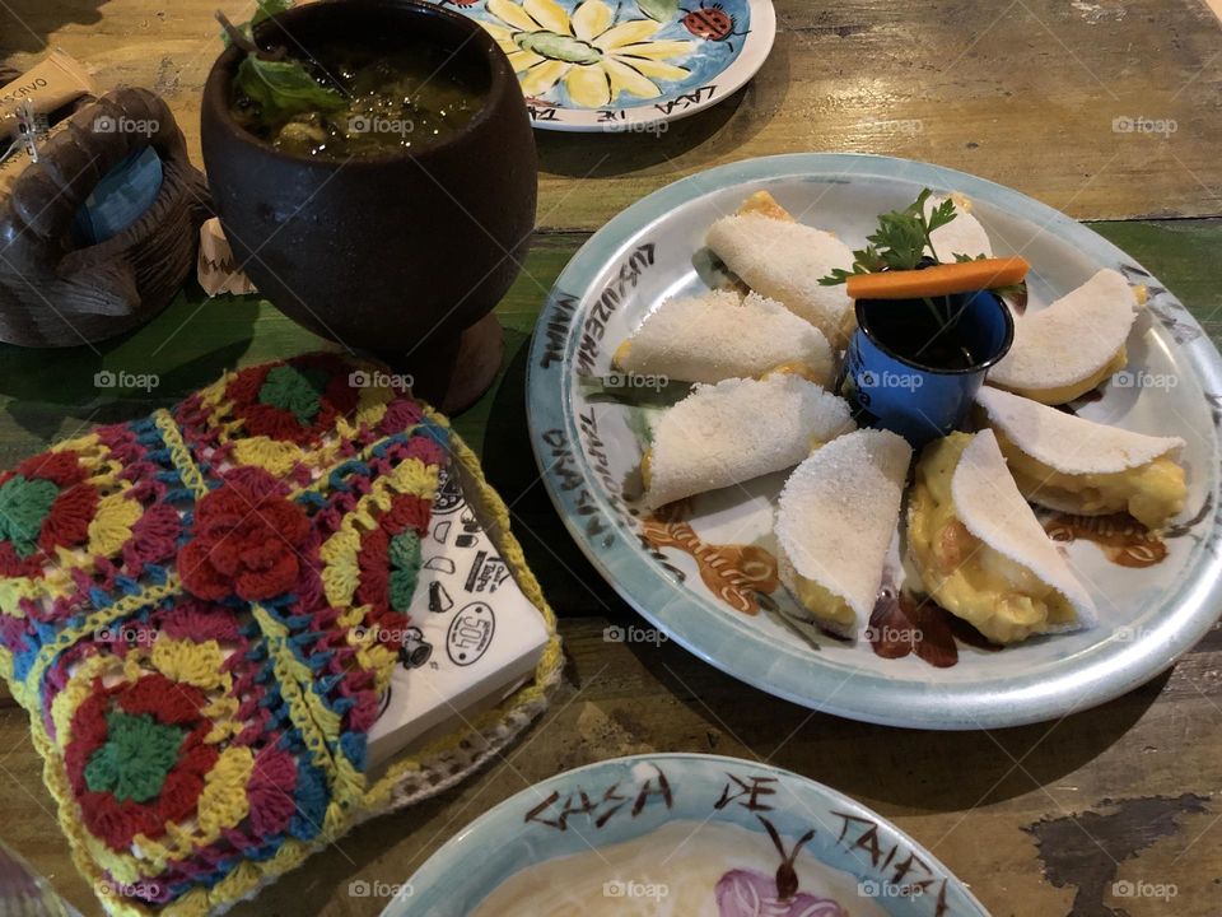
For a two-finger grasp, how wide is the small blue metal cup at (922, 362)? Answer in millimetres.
55mm.

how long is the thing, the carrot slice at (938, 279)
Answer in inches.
2.6in.

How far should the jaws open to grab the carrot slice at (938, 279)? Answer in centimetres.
1.1cm.

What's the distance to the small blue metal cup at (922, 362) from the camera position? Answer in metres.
0.469m.

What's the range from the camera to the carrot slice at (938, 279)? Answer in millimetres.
452mm.

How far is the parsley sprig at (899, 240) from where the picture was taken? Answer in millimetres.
466mm.

